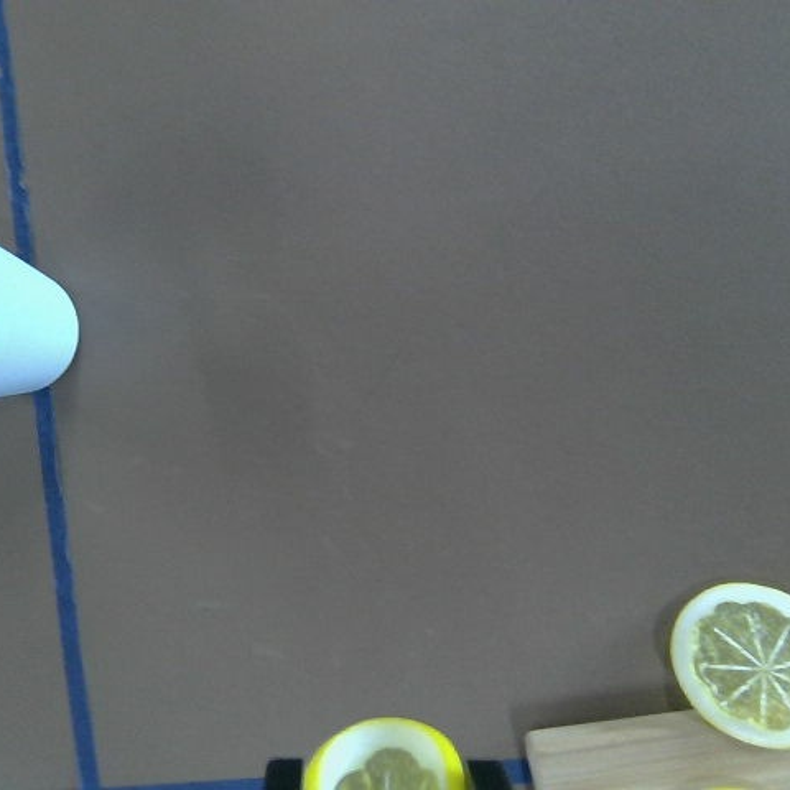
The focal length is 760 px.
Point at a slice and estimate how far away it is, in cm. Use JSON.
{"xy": [759, 665], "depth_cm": 28.5}
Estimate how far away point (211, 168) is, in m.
0.352
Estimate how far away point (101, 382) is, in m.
0.358
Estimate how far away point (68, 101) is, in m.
0.369
